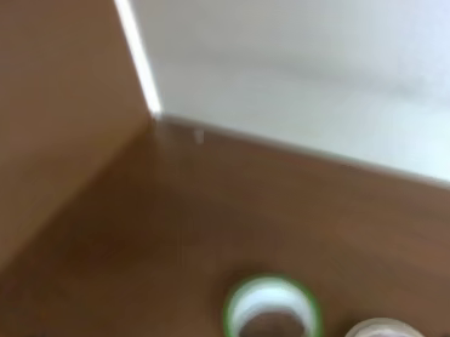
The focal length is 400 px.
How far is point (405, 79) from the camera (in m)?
0.47
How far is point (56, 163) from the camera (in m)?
0.54
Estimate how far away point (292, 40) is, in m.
0.50
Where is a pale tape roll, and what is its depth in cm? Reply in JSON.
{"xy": [376, 332], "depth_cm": 39.0}
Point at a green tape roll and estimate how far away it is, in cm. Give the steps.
Location: (268, 293)
Edge pixels: (225, 331), (320, 331)
Span in pixels = 320 - 225 = 95 px
True span: about 9.0 cm
Depth = focal length * true span / span in pixels = 400 * 9.0 / 95 = 37.9 cm
